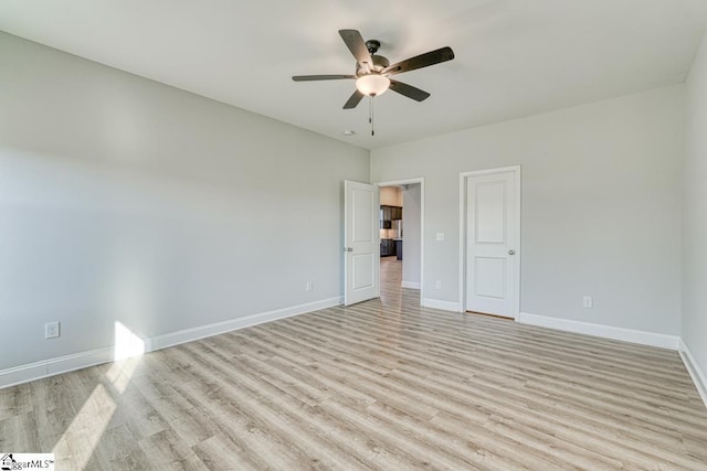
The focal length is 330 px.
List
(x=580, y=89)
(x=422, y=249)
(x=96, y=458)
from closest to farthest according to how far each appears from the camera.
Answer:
(x=96, y=458)
(x=580, y=89)
(x=422, y=249)

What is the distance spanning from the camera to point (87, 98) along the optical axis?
2932 mm

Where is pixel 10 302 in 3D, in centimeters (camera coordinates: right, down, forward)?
(-270, 53, 257)

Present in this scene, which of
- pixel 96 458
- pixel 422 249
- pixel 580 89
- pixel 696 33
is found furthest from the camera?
pixel 422 249

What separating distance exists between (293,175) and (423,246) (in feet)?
7.65

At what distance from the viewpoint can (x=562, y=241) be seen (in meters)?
4.01

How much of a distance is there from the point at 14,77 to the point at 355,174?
414cm

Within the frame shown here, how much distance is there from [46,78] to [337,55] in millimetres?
2436

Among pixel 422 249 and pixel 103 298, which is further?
pixel 422 249

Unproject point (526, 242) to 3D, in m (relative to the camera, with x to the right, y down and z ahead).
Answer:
(2.27, 0.09, 4.28)

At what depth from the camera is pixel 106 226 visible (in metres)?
3.03

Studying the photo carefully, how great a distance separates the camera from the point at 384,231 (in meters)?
13.5

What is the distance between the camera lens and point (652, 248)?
347 centimetres

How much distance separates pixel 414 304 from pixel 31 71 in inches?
205

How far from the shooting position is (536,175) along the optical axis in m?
4.20

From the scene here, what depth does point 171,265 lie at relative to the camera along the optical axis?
3.47 meters

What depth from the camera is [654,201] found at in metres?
3.46

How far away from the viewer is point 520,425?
207cm

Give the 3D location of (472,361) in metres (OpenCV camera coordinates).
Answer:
(1.12, 1.19, 3.09)

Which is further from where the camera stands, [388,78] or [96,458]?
[388,78]

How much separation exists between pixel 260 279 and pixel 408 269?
3810 mm

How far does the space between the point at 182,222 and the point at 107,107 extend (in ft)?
4.09
